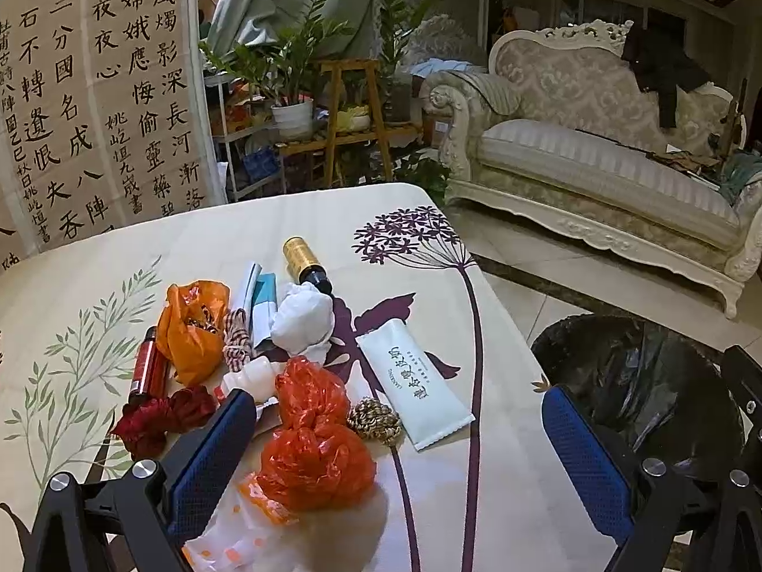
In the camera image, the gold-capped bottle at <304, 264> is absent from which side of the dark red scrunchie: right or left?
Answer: left
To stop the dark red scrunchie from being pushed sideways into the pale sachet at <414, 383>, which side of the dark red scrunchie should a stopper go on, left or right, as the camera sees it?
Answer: right
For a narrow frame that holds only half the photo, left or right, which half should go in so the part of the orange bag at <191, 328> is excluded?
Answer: right
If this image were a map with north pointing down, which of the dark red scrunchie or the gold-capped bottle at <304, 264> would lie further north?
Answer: the dark red scrunchie
